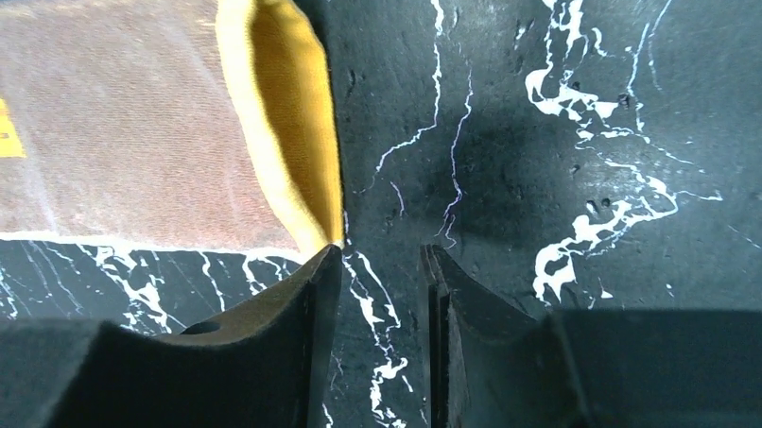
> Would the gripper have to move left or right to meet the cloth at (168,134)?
left
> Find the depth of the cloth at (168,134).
19.3 cm
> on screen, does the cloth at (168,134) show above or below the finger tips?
above
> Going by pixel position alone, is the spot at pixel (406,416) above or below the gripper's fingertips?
below
